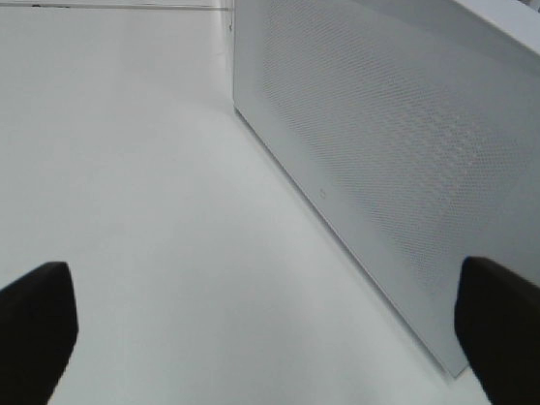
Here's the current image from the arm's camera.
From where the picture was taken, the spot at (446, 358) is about 14.2 inches away.
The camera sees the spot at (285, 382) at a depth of 14.0 inches.
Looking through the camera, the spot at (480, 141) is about 10.0 inches away.
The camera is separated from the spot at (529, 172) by 9.3 inches.
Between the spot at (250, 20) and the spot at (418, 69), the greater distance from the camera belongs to the spot at (250, 20).
